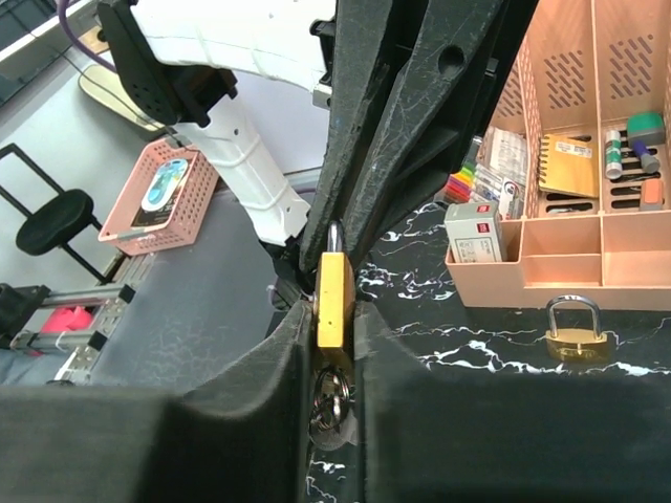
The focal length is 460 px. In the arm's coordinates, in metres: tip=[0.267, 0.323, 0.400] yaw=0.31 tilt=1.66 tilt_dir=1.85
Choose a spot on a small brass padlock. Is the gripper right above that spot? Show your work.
Small brass padlock: pixel (577, 345)
Where the gripper would land: (336, 309)
Error right in the image ≈ 0.114 m
Error up in the image ≈ 0.164 m (measured in the arm's xy plane; from this camera angle, the point appears below the landing spot)
Image right, in the arm's axes = (cos(yaw), sin(yaw)) = (cos(0.31), sin(0.31)) = (0.952, 0.305)
Image up, in the arm's axes = (-sin(yaw), cos(yaw)) = (-0.305, 0.952)
Move = error right × image right + error up × image up = 0.114 × (0.952, 0.305) + 0.164 × (-0.305, 0.952) = (0.059, 0.191) m
New position = tip + move = (0.267, 0.323) + (0.059, 0.191) = (0.326, 0.514) m
Distance to move = √(0.059² + 0.191²) = 0.200 m
Lined up (within 0.02 m)? 0.200 ≥ 0.02, so no
